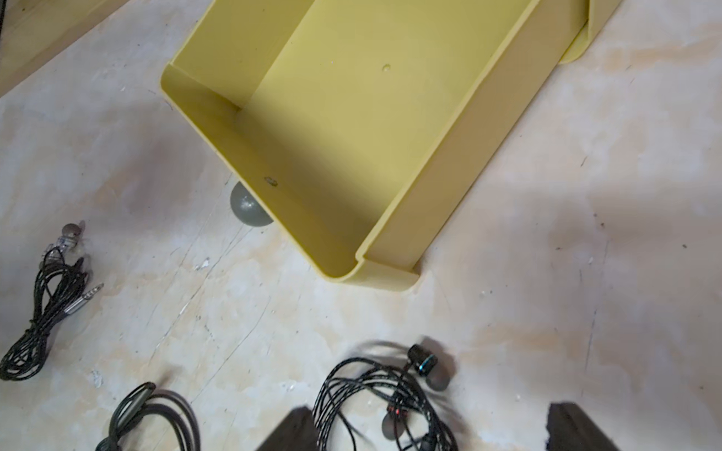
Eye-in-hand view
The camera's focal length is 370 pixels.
From the camera, how far is the point at x=50, y=412? A rough figure will do. Answer in a sentence. The range from the camera to the point at x=50, y=412 is 13 inches.
What's the distance from my viewpoint to the point at x=95, y=6? A rough figure will do. Tell me briefly. The depth of the point at x=95, y=6 is 18 inches.
How much is the distance from the point at x=270, y=119 to the point at x=50, y=412? A rough figure will do. Answer in a sentence. The distance separating the point at x=270, y=119 and the point at x=50, y=412 is roughly 11 inches.
depth check: the point at x=350, y=435 vs the point at x=658, y=288, which is farther
Answer in a sentence. In terms of distance to the camera, between the point at x=350, y=435 and the point at x=658, y=288 the larger belongs to the point at x=350, y=435.
Does the point at x=79, y=438 lie beyond 30 inches of the camera? no
